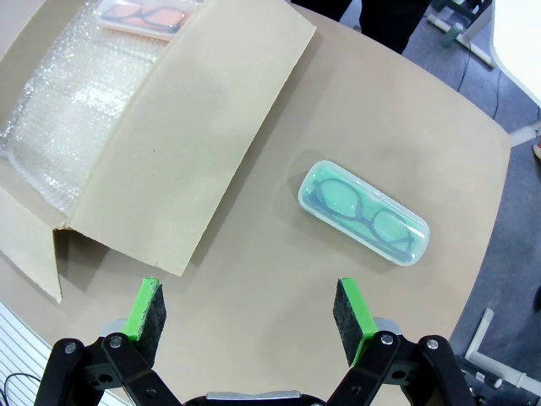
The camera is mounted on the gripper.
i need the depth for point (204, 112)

29.0 cm or so.

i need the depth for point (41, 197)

28.0 cm or so.

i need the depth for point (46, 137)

33.4 cm or so.

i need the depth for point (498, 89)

135.4 cm or so.

